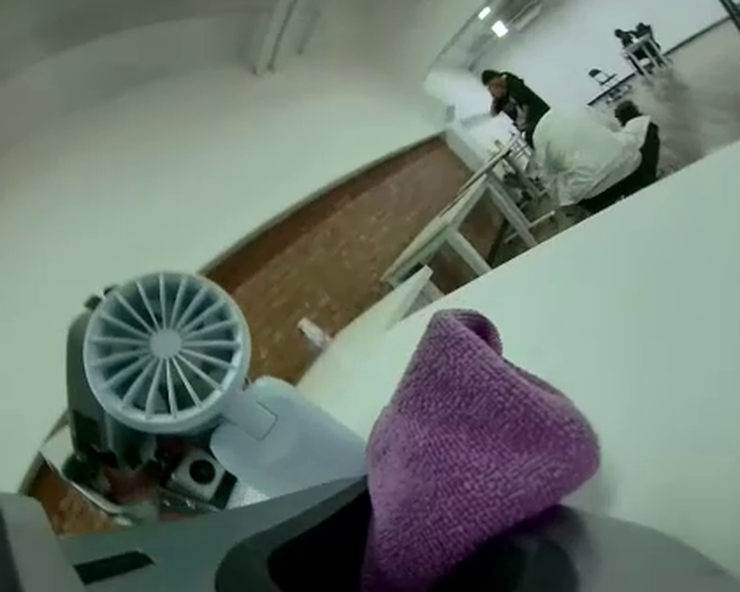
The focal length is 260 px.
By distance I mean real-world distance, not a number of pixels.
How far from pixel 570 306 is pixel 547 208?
283.7cm

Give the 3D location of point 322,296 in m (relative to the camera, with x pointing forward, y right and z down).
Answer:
(1.521, -0.268, -0.003)

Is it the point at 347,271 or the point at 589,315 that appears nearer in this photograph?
the point at 589,315

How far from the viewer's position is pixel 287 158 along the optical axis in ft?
5.371

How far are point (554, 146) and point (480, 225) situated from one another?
1.490 metres

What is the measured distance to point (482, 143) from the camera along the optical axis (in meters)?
3.291

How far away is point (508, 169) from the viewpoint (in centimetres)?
286.9

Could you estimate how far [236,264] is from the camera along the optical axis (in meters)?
1.364

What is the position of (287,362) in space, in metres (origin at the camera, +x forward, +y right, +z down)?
(1.291, -0.419, 0.324)

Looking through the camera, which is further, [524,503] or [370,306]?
[370,306]

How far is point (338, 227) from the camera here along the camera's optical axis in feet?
5.797

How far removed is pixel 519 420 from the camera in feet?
0.189

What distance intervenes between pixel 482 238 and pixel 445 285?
0.897 m

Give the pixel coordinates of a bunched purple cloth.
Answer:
[473, 454]

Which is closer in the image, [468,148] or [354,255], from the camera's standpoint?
[354,255]

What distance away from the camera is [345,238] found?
1759 mm

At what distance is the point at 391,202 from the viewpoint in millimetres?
2106

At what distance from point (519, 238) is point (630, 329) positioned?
2719 mm
